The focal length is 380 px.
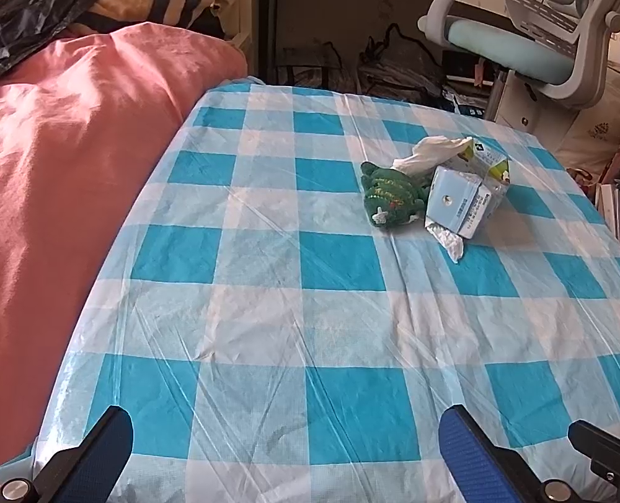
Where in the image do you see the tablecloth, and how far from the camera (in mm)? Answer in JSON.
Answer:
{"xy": [286, 334], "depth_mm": 210}

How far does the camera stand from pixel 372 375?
196mm

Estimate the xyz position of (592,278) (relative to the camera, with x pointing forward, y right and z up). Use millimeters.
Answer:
(284, 263, -14)

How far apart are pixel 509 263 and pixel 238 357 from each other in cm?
22.5

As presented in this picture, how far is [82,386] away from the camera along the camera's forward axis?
16.7cm

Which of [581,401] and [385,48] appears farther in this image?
[385,48]

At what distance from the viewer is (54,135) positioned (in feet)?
0.910

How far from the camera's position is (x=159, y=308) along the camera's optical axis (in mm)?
212

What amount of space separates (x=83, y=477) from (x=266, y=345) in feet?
0.454

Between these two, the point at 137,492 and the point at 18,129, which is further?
the point at 18,129

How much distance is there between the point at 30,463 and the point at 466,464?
0.646 feet

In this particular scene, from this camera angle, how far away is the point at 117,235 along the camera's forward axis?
0.259 m

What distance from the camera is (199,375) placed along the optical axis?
183 mm

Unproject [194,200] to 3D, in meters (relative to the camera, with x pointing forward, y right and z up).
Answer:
(0.296, -0.092, 0.043)

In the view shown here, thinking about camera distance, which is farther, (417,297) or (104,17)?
(104,17)

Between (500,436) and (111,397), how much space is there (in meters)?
0.207

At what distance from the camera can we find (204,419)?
0.164m

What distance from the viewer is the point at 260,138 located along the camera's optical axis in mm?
384
